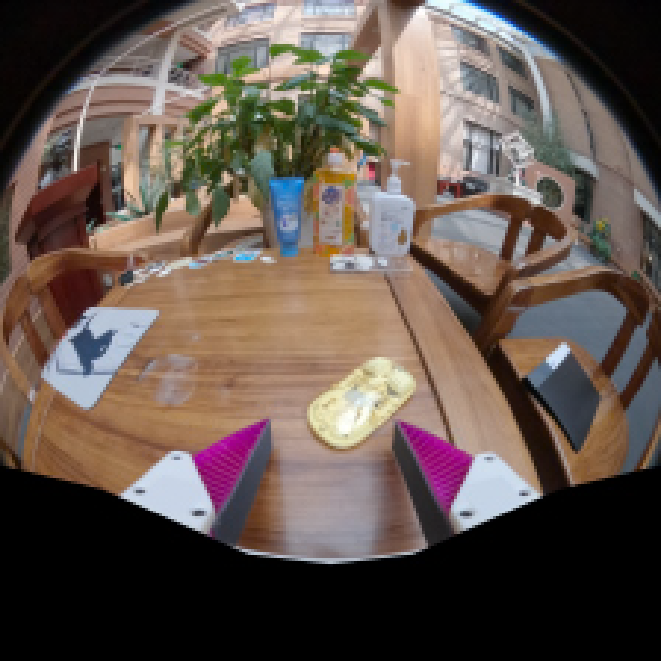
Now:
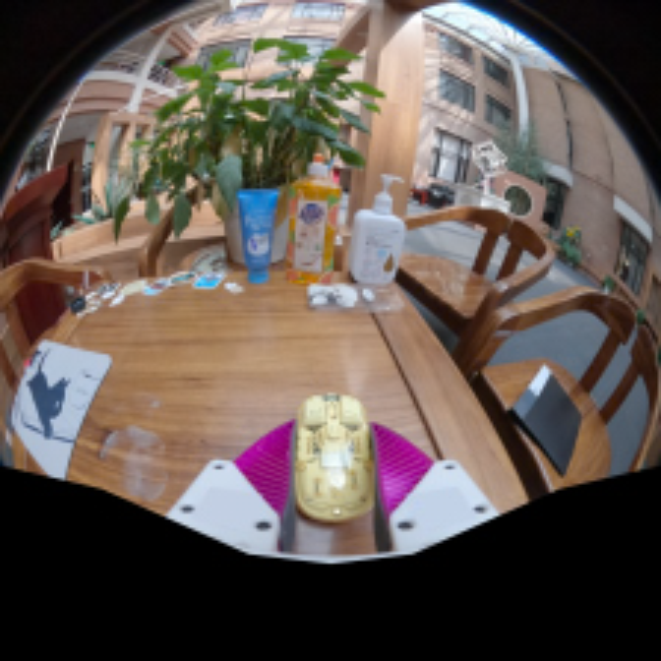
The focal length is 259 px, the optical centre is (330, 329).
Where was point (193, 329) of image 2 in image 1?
[232, 288]
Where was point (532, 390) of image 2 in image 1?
[549, 364]
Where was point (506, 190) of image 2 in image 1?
[537, 181]
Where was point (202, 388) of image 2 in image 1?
[236, 325]
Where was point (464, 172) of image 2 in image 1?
[497, 164]
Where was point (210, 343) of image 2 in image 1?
[246, 297]
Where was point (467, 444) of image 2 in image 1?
[459, 376]
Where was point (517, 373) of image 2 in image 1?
[535, 347]
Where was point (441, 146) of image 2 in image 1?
[471, 138]
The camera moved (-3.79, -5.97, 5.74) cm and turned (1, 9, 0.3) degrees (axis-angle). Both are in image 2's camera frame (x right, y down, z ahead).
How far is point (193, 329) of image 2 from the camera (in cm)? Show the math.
Match in image 1: (232, 288)
Lens distortion: too large to triangulate
Depth ≈ 31.3 cm
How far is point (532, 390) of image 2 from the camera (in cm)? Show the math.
Match in image 1: (549, 364)
Lens distortion: too large to triangulate
Depth ≈ 47.7 cm
